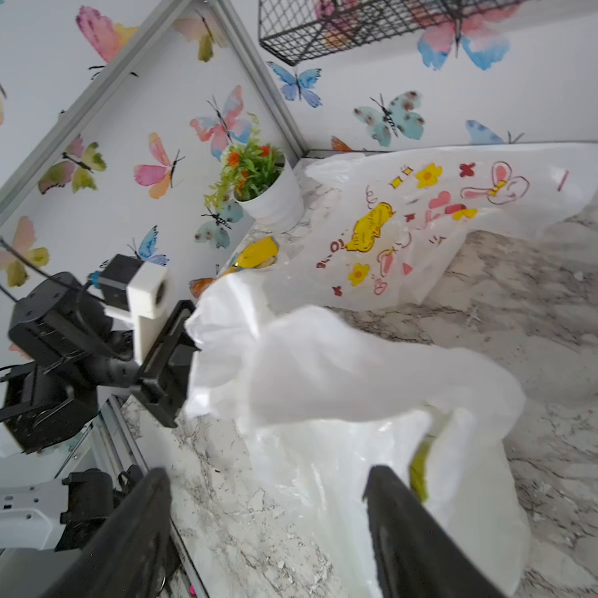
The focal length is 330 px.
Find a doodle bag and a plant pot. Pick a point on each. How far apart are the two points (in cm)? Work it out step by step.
Doodle bag: at (377, 254), depth ≈ 47.1 cm
Plant pot: at (274, 208), depth ≈ 66.1 cm
Gap in the image plane ≈ 17.3 cm
Depth gap = 66.1 − 47.1 = 19.0 cm
Total distance = √(gap in the image plane² + depth gap²) = √(17.3² + 19.0²) = 25.7 cm
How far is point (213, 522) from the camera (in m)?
0.485
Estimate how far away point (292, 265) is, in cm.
55.6
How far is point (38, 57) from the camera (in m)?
0.545
